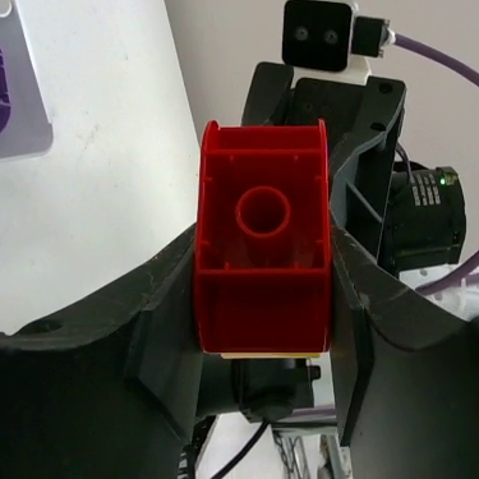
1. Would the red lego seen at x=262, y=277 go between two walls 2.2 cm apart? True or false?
False.
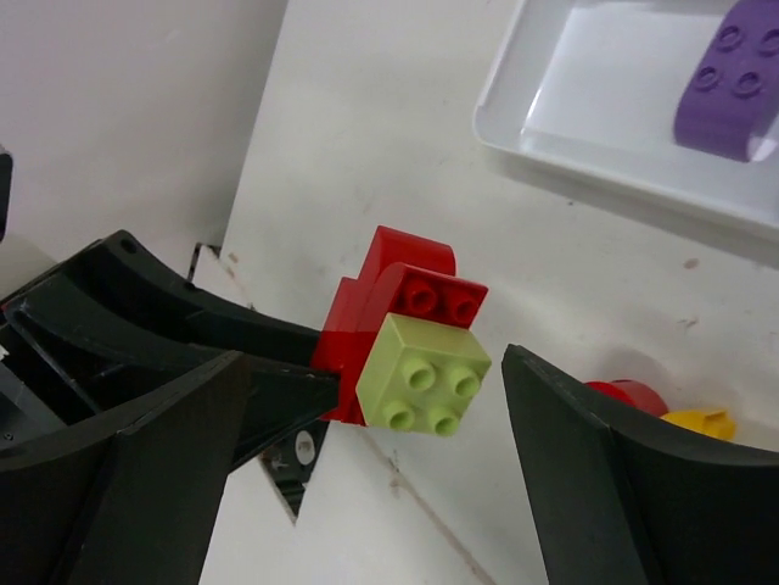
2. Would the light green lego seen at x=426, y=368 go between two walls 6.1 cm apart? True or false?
True.
